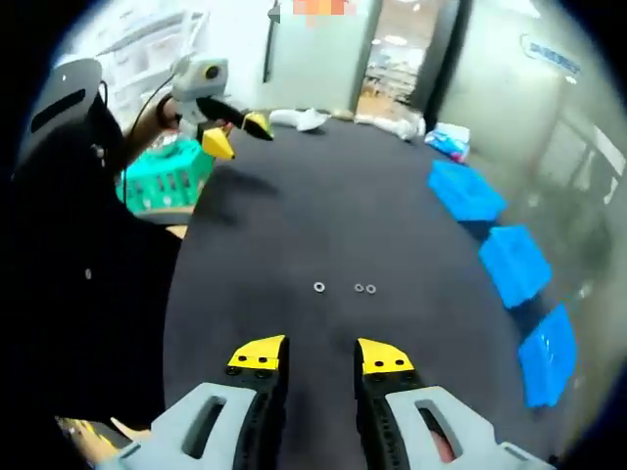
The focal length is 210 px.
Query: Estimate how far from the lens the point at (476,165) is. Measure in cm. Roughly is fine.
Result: About 50 centimeters
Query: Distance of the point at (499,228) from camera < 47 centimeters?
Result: Yep
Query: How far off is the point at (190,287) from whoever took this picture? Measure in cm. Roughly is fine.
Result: About 17 centimeters
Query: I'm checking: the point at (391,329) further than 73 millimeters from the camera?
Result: Yep
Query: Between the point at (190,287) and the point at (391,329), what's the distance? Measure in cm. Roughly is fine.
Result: About 20 centimeters
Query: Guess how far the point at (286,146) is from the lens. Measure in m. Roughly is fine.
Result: About 0.37 meters
